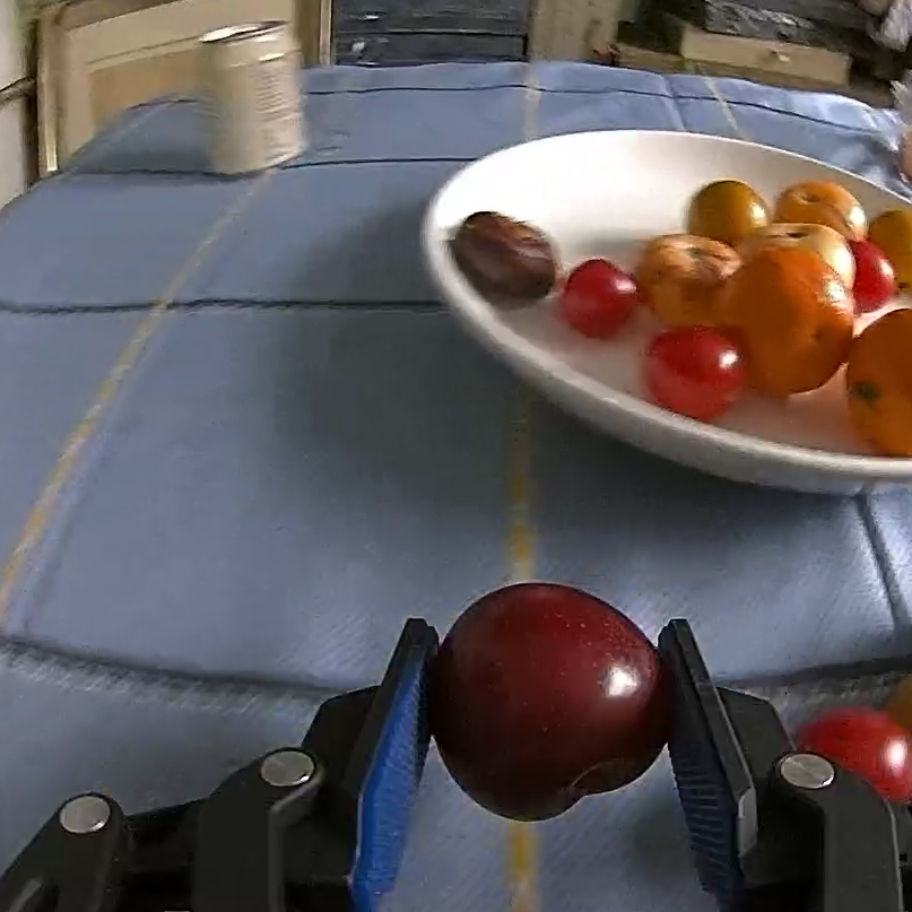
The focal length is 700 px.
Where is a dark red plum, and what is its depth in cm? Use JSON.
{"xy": [547, 700], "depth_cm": 9.8}
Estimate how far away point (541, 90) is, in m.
0.501
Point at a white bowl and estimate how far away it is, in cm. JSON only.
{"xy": [547, 168], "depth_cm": 31.0}
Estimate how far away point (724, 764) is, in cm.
8.0
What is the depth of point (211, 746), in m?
0.141
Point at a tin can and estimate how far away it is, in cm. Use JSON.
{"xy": [253, 95], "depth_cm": 33.3}
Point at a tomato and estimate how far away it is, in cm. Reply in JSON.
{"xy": [866, 753], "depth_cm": 12.3}
